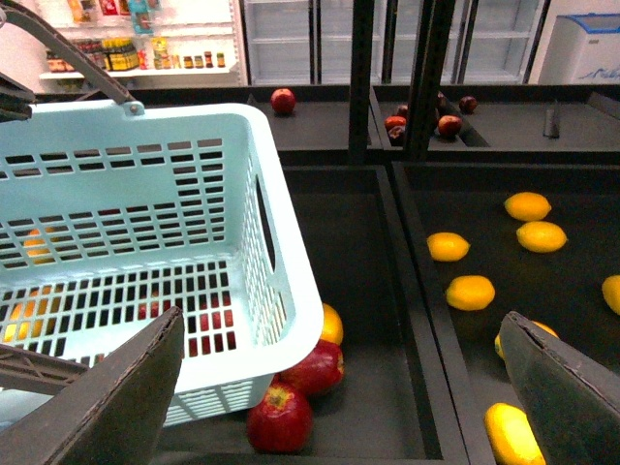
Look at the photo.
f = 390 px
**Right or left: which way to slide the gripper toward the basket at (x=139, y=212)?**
left

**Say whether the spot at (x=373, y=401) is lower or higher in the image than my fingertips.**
lower

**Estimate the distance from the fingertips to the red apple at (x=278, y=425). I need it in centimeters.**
roughly 37.1 cm

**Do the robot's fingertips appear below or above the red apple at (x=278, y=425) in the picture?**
above

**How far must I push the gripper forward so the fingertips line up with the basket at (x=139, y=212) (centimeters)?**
roughly 30.5 cm

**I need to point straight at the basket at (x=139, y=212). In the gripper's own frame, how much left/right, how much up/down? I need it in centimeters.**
left 19.9 cm, then down 12.0 cm

